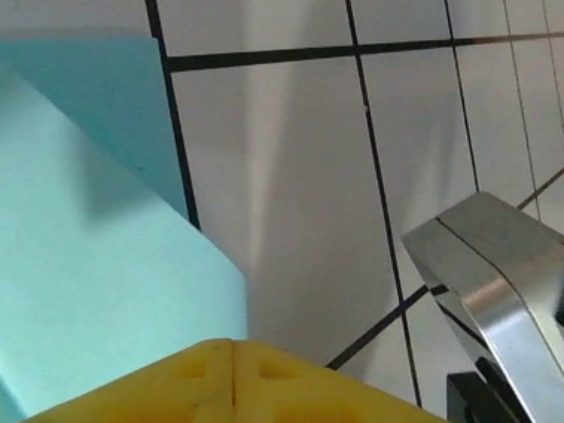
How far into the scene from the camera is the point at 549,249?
114 mm

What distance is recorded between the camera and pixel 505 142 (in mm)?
353

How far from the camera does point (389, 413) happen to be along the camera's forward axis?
7.3 centimetres

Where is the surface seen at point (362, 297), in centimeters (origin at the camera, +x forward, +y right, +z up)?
(21.3, 2.7, -2.9)

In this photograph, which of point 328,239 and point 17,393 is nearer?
point 17,393

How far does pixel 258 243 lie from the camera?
0.17 metres

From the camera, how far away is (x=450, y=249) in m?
0.13

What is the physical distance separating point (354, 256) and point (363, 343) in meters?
0.03

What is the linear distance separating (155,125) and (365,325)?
0.369ft

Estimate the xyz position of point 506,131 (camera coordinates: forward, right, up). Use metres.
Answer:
(0.357, 0.131, 0.047)

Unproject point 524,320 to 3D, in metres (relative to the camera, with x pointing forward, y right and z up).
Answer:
(0.110, 0.042, -0.019)

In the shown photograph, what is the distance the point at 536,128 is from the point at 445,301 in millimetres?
313

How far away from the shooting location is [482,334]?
0.11 m

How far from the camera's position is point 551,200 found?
42.3cm

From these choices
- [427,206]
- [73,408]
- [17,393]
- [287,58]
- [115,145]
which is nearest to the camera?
[73,408]

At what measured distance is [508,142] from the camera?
0.36 meters

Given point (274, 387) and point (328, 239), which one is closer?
point (274, 387)

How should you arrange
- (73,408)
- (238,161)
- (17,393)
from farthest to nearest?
(238,161) → (17,393) → (73,408)

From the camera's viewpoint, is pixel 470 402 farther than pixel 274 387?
Yes

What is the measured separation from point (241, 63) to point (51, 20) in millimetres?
62

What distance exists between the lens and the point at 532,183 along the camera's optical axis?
1.281 ft

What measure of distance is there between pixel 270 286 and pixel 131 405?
101 mm
